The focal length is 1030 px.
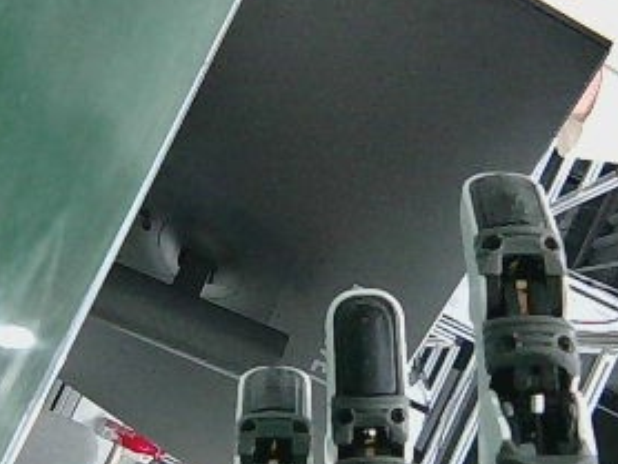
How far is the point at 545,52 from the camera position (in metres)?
0.528

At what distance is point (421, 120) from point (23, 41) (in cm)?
46.2

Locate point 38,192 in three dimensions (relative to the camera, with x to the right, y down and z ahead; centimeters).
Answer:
(-4.5, -0.7, 17.4)

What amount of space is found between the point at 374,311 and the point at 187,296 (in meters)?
0.426

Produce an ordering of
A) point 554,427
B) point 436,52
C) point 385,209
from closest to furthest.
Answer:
point 554,427, point 436,52, point 385,209

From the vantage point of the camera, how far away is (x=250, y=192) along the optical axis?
25.83 inches

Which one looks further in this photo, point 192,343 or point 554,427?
point 192,343

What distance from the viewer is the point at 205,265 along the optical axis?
0.697 m

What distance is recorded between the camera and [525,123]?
55.2cm

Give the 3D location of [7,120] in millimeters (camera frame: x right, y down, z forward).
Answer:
(-39, -14, 135)

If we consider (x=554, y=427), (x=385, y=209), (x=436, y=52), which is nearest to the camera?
(x=554, y=427)

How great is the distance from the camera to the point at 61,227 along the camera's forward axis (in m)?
0.219

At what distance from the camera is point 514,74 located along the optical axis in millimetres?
540

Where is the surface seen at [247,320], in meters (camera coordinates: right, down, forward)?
(-0.039, 0.057, 0.660)

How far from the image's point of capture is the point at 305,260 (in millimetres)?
668

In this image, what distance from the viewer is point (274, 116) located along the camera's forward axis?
0.616 metres

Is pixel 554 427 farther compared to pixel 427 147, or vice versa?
pixel 427 147

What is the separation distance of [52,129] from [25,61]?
0.097 ft

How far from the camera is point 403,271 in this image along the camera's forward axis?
64.0 centimetres

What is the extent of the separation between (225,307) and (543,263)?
0.487 metres

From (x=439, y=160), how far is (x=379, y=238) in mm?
72
